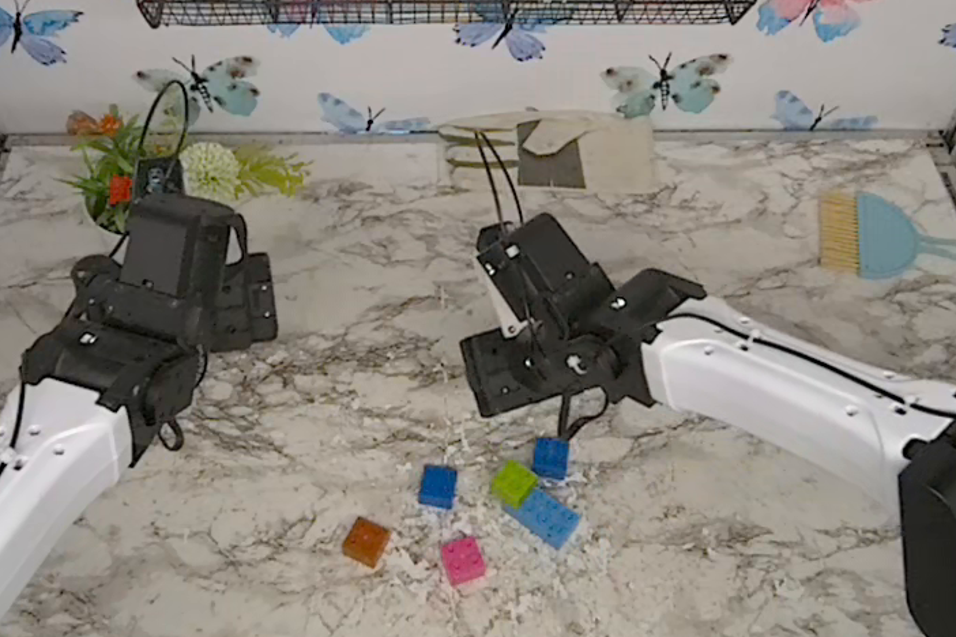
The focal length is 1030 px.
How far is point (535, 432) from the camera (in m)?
0.989
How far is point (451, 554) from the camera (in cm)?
89.4
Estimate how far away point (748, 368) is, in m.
0.587
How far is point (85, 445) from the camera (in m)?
0.533
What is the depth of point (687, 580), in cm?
89.7
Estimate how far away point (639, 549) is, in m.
0.917
